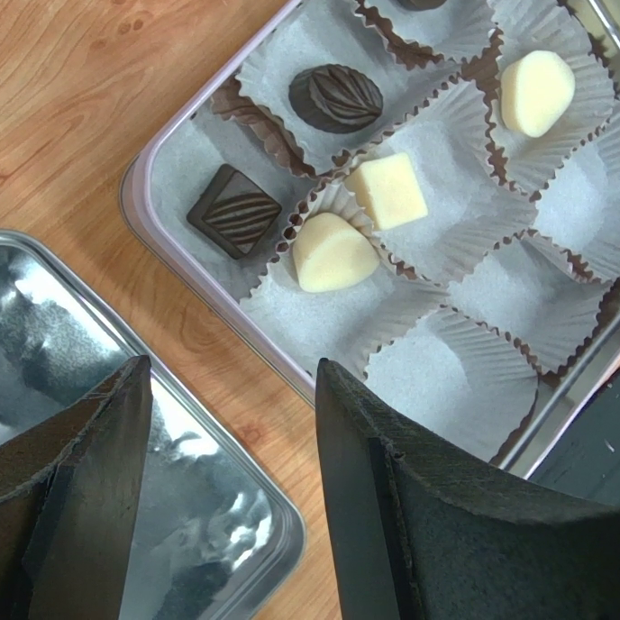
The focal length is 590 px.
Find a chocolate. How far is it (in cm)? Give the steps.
Pixel: (333, 95)
Edge pixels: (289, 98), (382, 98)
Size in pixels = 382 - 289 = 93 px
Physical size ≈ 3.5 cm
Distance from the camera = focal length × physical size / size in pixels = 590 × 3.5 / 93 = 22.2 cm
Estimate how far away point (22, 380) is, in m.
0.216
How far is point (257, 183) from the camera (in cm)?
22.3
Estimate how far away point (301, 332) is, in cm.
24.0
